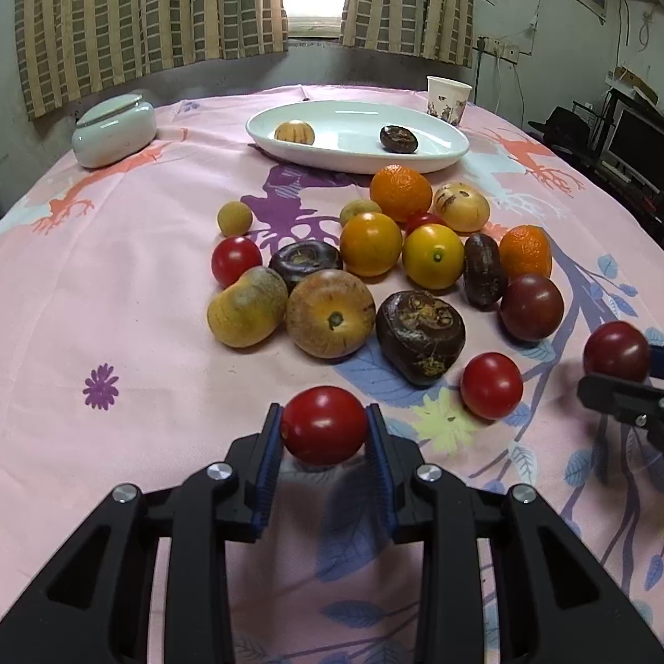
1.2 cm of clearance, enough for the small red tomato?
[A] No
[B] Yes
[A] No
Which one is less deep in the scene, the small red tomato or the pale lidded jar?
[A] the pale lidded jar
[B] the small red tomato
[B] the small red tomato
